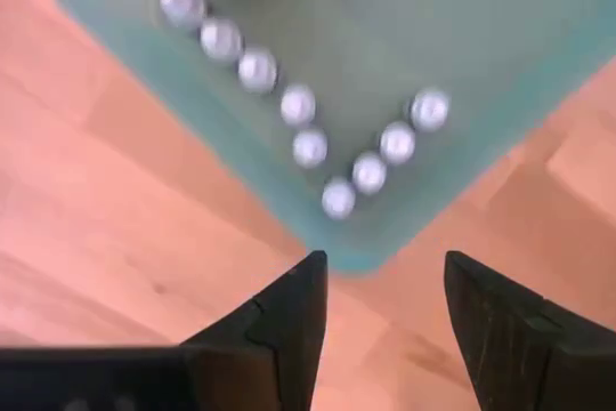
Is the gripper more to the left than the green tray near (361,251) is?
no
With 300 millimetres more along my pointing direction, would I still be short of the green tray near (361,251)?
no
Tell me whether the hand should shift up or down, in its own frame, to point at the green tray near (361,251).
down
